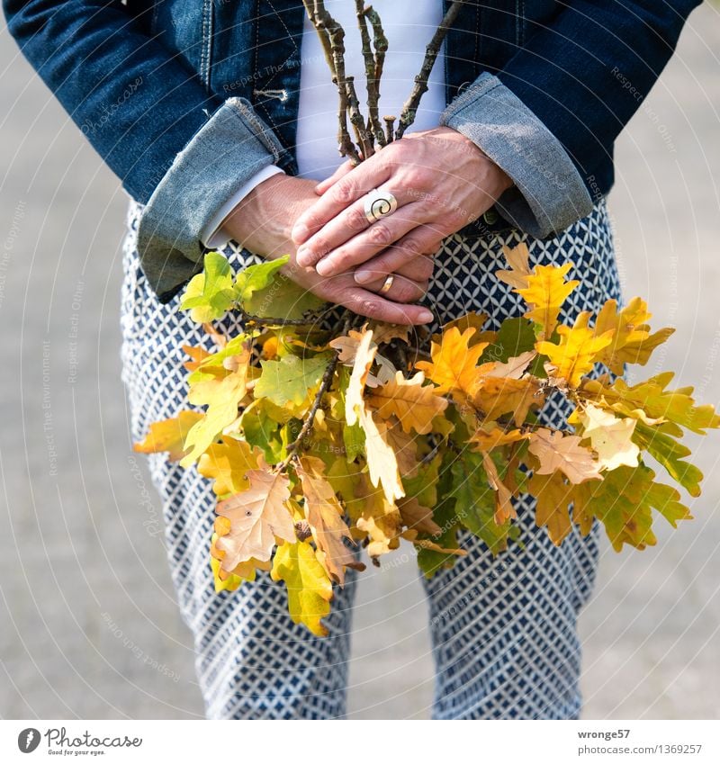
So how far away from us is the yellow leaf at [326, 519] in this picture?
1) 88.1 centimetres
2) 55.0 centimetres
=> 1
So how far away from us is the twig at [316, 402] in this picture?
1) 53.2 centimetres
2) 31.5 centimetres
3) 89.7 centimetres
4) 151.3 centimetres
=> 3
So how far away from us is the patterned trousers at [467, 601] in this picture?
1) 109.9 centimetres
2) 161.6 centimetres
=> 1
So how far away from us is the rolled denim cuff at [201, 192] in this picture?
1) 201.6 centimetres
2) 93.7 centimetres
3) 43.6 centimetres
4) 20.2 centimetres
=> 2
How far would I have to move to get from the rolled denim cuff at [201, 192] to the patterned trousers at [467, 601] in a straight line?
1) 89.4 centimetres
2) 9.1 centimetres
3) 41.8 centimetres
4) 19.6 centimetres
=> 3
